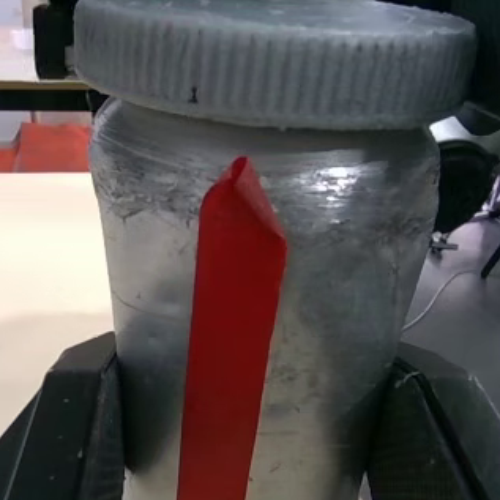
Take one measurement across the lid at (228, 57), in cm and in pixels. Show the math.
True size ≈ 4.4 cm
Edge pixels: (74, 49), (469, 71)
Size in pixels = √((469 − 74)² + (71 − 49)²) = 396 px
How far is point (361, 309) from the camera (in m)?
0.072
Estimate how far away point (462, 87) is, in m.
0.071
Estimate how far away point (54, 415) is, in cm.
7.1
